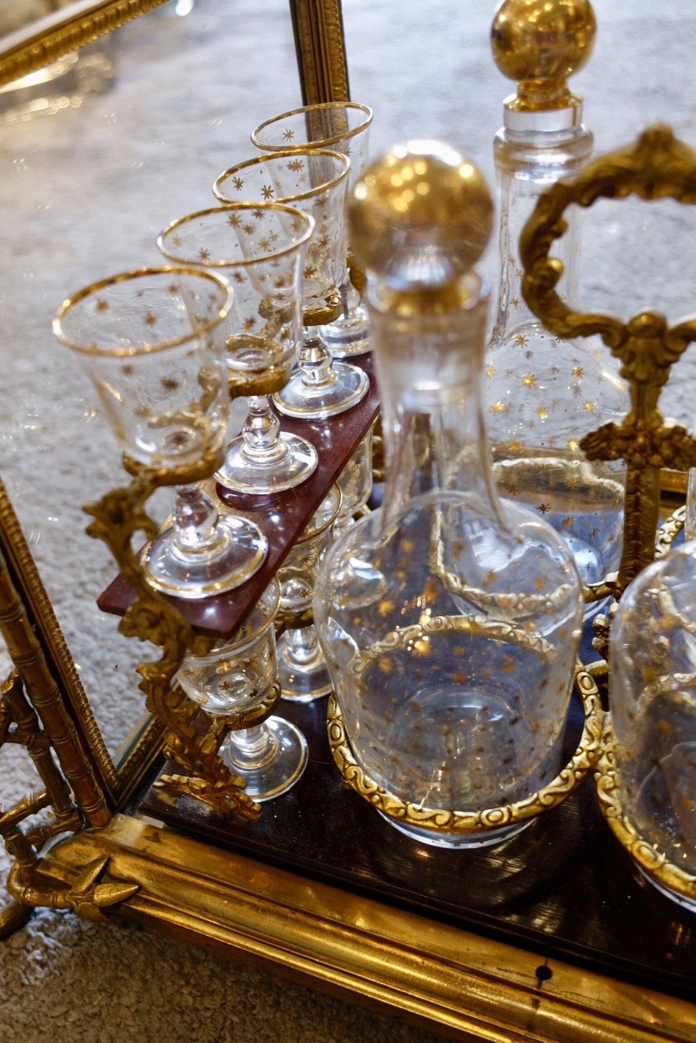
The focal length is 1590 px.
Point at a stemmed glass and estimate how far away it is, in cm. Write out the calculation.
Pixel: (169, 411)
Opposite edges: (132, 273), (216, 592)
Span in the image = sqrt((216 - 132)**2 + (592 - 273)**2) = 330 px
Real span ~ 9.6 cm
Distance = focal length * real span / span in the image = 1590 * 9.6 / 330 = 46.3 cm
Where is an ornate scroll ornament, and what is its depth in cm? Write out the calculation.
Pixel: (171, 645)
Opposite edges: (124, 460), (218, 814)
Span in the image = sqrt((218 - 124)**2 + (814 - 460)**2) = 366 px
Real span ~ 10.9 cm
Distance = focal length * real span / span in the image = 1590 * 10.9 / 366 = 47.4 cm
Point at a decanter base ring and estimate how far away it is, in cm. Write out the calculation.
Pixel: (485, 815)
Opposite edges: (352, 788), (596, 762)
Span in the image = sqrt((596 - 352)**2 + (788 - 762)**2) = 245 px
Real span ~ 7.7 cm
Distance = focal length * real span / span in the image = 1590 * 7.7 / 245 = 50.0 cm
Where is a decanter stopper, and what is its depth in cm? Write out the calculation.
Pixel: (421, 216)
Opposite edges: (389, 285), (451, 148)
Span in the image = sqrt((451 - 389)**2 + (285 - 148)**2) = 150 px
Real span ~ 3.7 cm
Distance = focal length * real span / span in the image = 1590 * 3.7 / 150 = 39.2 cm
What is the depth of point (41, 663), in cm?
51.4
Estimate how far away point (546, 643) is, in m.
0.491
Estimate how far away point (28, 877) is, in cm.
57.6
